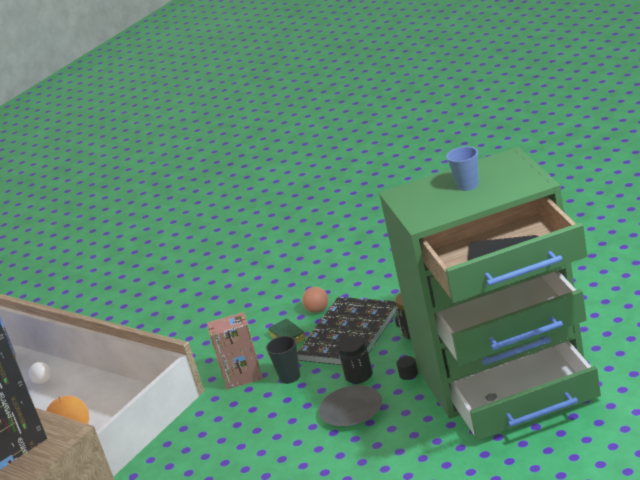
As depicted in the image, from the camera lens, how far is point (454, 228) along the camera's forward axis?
107.80 inches

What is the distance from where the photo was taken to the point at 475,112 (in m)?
4.160

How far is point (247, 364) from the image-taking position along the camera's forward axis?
3.120 metres

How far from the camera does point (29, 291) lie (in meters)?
3.774

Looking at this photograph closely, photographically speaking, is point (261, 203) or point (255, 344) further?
point (261, 203)

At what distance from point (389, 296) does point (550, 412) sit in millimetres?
681

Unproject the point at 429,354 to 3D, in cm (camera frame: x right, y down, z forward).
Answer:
(23.9, 25.0, 285.1)

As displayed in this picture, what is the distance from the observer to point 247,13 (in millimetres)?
5432

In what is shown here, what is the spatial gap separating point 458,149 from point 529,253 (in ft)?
1.041

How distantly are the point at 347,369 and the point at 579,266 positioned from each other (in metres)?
0.678

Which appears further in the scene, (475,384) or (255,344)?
(255,344)

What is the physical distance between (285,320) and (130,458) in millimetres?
1192

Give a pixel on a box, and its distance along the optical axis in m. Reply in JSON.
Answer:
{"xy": [235, 350], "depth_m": 3.096}

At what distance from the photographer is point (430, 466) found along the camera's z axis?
9.006 ft

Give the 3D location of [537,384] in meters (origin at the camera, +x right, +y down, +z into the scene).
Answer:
(0.479, 0.318, 2.878)

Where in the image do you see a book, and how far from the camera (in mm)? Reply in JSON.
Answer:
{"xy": [345, 325], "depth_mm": 3236}

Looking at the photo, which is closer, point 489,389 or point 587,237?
point 489,389

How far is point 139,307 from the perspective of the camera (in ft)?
11.691

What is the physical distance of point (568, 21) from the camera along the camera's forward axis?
15.197 ft
